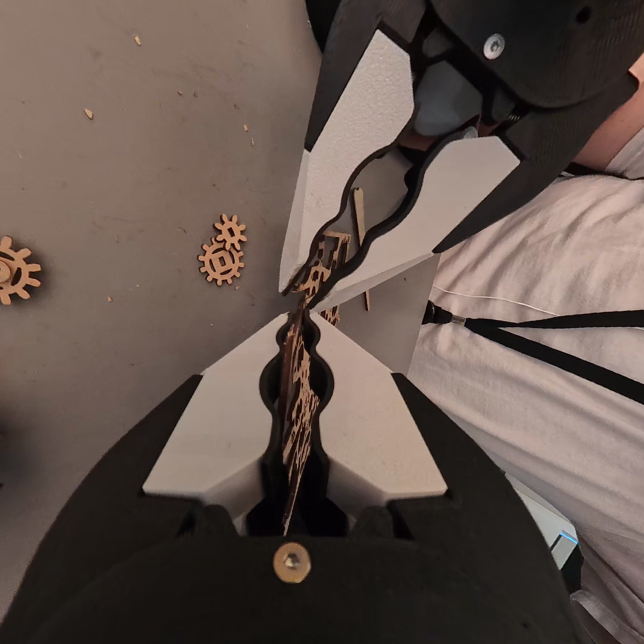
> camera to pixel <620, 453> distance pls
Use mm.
about 280 millimetres
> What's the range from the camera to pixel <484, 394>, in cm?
about 35.0 centimetres
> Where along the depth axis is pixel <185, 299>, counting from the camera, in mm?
about 189 millimetres
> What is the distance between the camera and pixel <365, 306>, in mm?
about 298 millimetres
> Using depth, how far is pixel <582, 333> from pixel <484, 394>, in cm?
about 10.2 centimetres
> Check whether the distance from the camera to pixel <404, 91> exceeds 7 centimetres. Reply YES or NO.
YES
